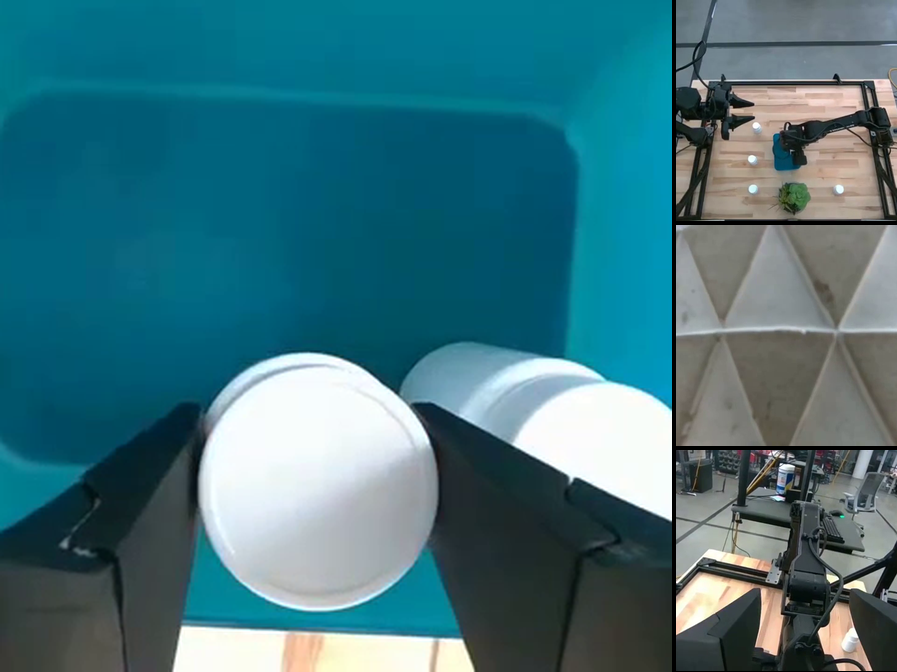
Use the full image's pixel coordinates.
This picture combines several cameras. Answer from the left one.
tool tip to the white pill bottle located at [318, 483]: 2 centimetres
